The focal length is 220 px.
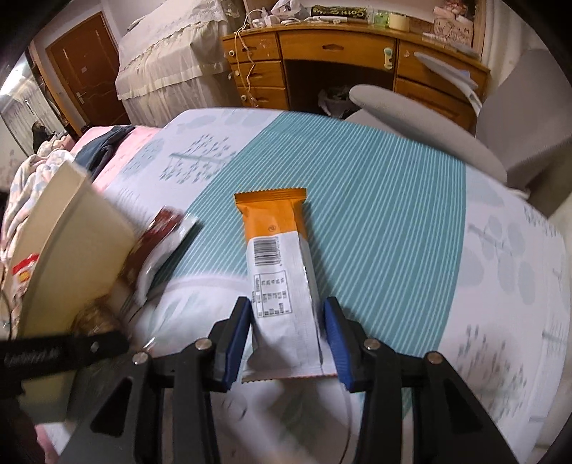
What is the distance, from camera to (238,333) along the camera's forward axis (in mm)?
87

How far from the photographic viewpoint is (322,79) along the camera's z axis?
102.5 centimetres

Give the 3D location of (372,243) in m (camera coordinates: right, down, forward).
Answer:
(0.061, -0.002, 0.148)

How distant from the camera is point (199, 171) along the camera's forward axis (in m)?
0.214

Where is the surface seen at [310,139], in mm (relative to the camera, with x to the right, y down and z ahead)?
(25, -113, 210)

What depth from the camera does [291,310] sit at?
0.110 m

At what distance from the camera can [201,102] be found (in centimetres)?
104.6

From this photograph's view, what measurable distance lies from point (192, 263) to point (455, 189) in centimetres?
24.5

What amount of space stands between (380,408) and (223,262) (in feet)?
0.456

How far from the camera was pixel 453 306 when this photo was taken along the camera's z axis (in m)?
0.116

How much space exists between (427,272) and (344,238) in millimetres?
66

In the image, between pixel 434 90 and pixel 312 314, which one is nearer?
pixel 312 314

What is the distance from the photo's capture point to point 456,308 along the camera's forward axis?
115 mm

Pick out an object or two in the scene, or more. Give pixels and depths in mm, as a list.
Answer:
- orange-and-white bar (279, 264): 124 mm

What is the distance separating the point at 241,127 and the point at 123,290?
228 millimetres

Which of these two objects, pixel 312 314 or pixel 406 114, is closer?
pixel 312 314

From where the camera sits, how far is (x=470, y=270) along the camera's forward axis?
4.88 inches

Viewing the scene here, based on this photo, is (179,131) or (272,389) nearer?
(272,389)
